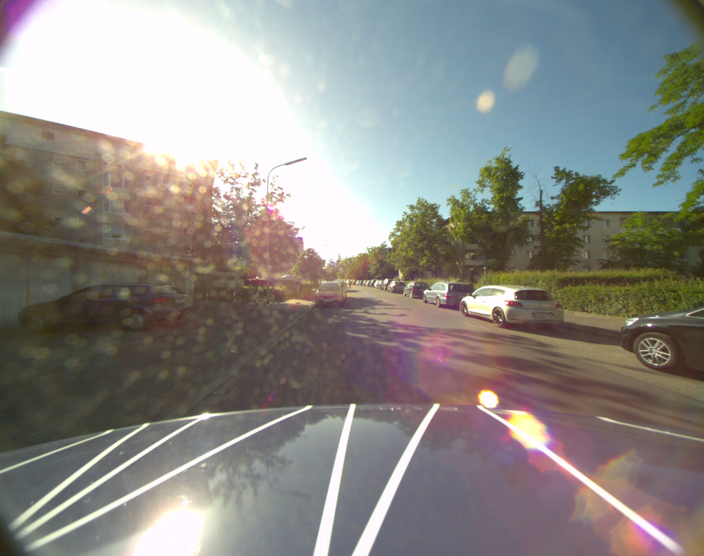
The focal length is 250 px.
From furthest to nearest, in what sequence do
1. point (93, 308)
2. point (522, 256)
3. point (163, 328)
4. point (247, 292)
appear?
1. point (522, 256)
2. point (247, 292)
3. point (163, 328)
4. point (93, 308)

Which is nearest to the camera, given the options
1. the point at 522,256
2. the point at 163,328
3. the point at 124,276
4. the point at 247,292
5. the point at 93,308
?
the point at 93,308

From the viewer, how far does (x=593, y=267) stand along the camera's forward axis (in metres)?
43.1

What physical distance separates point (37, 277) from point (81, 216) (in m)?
24.9

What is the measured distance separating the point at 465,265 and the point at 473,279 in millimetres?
2986

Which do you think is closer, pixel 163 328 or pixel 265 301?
pixel 163 328

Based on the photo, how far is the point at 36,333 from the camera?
22.7 ft

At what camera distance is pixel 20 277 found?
7.61m

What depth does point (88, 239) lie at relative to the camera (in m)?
24.8

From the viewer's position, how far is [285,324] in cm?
943

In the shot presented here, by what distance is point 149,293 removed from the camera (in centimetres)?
738

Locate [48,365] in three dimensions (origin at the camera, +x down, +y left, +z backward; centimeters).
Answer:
(163, 585, -475)

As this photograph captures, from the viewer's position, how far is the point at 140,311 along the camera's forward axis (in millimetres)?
7086

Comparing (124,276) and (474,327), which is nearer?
(474,327)

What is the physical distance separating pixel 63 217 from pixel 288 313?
94.0ft

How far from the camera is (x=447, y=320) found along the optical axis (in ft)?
32.8

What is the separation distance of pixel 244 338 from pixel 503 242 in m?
38.7

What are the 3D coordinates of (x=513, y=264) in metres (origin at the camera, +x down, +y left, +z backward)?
(-2.91, -27.74, -42.84)

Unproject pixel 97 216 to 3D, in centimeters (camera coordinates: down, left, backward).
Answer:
(-649, 2605, -2514)

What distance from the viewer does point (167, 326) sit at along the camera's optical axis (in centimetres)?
856

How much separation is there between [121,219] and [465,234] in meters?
40.9

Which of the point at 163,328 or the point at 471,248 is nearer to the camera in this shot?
the point at 163,328

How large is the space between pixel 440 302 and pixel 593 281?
6.92 meters
